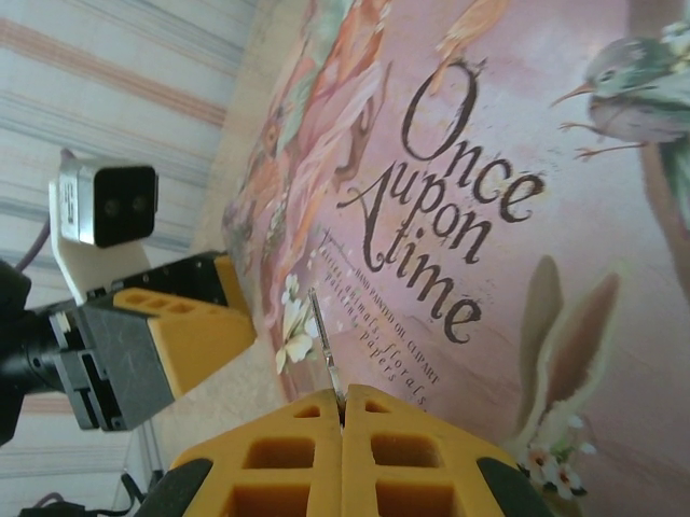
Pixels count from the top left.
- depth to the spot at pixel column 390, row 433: 2.9 inches.
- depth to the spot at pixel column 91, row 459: 27.7 inches.
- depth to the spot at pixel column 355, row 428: 2.9 inches.
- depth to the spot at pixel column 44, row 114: 23.3 inches.
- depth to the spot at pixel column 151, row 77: 25.5 inches.
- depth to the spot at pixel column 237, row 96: 24.2 inches.
